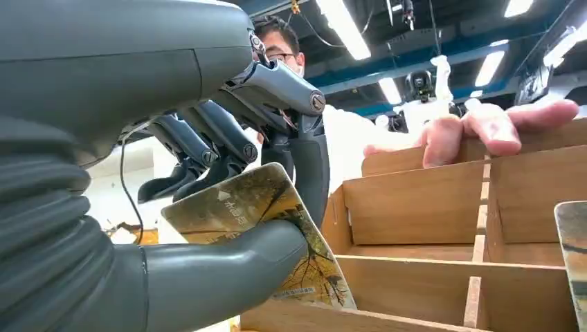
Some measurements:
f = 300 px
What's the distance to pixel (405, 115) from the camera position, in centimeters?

Somewhere near 192.5 centimeters.

